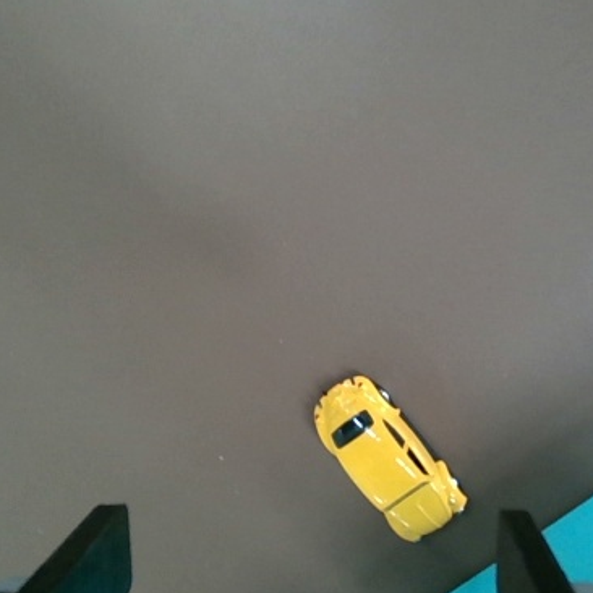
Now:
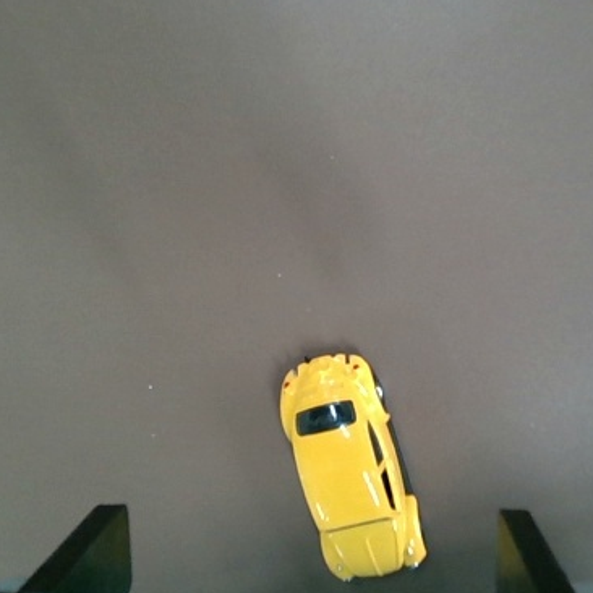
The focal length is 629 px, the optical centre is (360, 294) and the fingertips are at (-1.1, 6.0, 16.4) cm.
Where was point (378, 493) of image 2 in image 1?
[411, 468]
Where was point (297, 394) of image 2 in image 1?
[326, 420]
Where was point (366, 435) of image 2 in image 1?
[386, 429]
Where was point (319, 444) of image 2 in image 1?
[356, 449]
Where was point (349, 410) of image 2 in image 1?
[367, 417]
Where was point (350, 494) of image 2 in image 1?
[392, 477]
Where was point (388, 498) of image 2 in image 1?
[419, 468]
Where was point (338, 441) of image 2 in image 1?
[368, 441]
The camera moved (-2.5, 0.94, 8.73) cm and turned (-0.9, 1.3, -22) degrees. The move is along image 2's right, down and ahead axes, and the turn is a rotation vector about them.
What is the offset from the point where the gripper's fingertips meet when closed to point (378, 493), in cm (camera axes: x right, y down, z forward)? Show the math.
In image 1: (411, 468)
Lens distortion: small
With the camera's turn undone = (411, 468) rotated by (0.9, -1.3, 22) degrees = (330, 461)
Shift in x = 330 - 378 = -48 px
Pixels from centre = 330 - 360 = -30 px
Depth = (focal length * move right - pixels from centre * move ahead) / shift = (629 * (-2.5) - (-30) * 8.73) / (-48) = (-1572.5 - (-261.9)) / (-48) = -1310.6 / (-48) = 27.3 cm
Right of the camera = (x - centre x) * depth / focal length = (378 - 360) * 27.3 / 629 = 0.8 cm
Down from the camera = (y - centre y) * depth / focal length = (493 - 294) * 27.3 / 629 = 8.6 cm
Offset = (right, down, depth) - fingertips = (0.8, 8.6, 27.3) - (-1.1, 6.0, 16.4) = (1.9, 2.6, 10.9) cm
Between the fingers? no
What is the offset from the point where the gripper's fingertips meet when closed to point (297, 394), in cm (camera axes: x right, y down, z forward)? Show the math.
In image 1: (326, 420)
Lens distortion: small
With the camera's turn undone = (326, 420) rotated by (0.9, -1.3, 22) degrees = (269, 386)
Shift in x = 269 - 297 = -28 px
Pixels from centre = 269 - 360 = -91 px
Depth = (focal length * move right - pixels from centre * move ahead) / shift = (629 * (-2.5) - (-91) * 8.73) / (-28) = (-1572.5 - (-794.43)) / (-28) = -778.07 / (-28) = 27.8 cm
Right of the camera = (x - centre x) * depth / focal length = (297 - 360) * 27.8 / 629 = -2.8 cm
Down from the camera = (y - centre y) * depth / focal length = (394 - 294) * 27.8 / 629 = 4.4 cm
Offset = (right, down, depth) - fingertips = (-2.8, 4.4, 27.8) - (-1.1, 6.0, 16.4) = (-1.7, -1.6, 11.4) cm
Between the fingers? no
